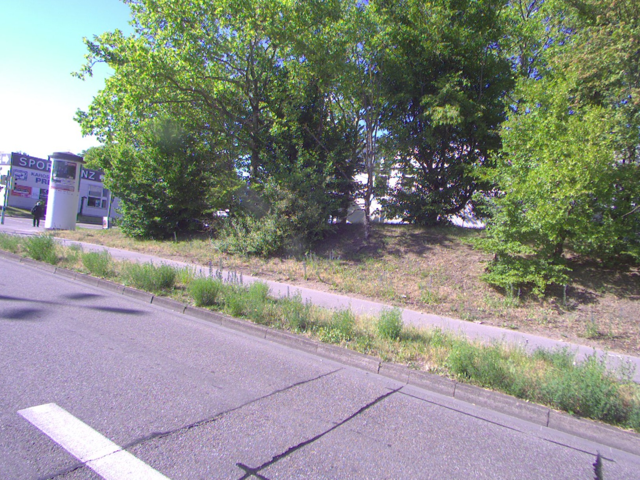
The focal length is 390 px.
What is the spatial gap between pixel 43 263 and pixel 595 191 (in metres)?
13.8

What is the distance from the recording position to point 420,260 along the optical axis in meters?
12.3

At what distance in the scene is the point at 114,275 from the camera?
9536 millimetres

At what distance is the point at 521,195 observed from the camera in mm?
9274

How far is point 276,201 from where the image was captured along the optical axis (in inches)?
575

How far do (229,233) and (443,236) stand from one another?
799cm

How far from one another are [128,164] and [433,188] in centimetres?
1322

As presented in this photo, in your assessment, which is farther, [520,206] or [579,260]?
[520,206]

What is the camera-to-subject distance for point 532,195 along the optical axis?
1043 centimetres

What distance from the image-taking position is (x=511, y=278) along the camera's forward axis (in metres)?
9.60

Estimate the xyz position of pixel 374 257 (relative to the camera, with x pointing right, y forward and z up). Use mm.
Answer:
(1795, 12963, -543)

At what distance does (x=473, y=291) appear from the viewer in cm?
1008

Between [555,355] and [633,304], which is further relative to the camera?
[633,304]

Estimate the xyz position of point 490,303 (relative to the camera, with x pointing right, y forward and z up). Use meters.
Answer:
(4.12, 9.29, -1.48)

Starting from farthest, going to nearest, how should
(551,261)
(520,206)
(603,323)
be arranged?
(520,206)
(551,261)
(603,323)

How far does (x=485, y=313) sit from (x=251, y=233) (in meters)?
8.50

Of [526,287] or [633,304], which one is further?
[526,287]

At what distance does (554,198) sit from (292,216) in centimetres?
881

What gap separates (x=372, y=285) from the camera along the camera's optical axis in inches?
410

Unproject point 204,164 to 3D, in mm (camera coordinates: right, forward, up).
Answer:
(-4977, 17450, 3135)

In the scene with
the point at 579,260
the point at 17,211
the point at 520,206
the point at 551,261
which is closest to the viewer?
the point at 551,261

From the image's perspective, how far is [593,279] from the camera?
973 centimetres

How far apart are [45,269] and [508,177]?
12488 mm
